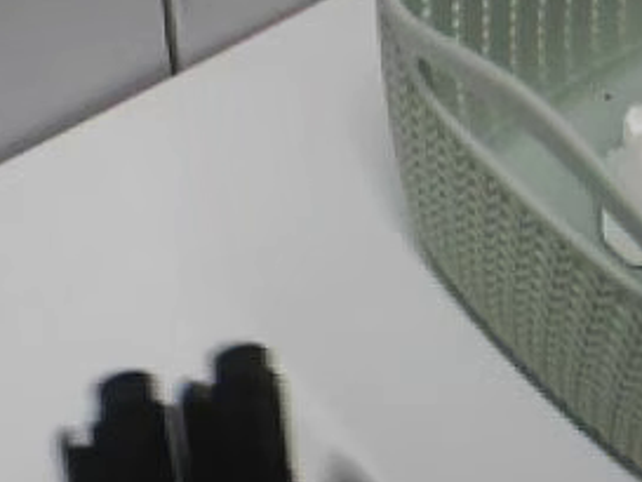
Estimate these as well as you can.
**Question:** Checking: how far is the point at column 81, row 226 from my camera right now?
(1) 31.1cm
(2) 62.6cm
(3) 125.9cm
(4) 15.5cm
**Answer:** (1)

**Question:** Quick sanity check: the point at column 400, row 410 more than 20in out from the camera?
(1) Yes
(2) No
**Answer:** (2)

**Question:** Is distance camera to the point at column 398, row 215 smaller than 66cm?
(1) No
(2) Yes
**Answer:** (2)

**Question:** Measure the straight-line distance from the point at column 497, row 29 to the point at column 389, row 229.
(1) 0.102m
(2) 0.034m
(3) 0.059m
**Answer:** (3)

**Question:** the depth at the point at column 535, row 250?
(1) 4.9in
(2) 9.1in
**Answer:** (2)

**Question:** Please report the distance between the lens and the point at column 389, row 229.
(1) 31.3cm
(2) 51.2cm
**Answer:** (1)

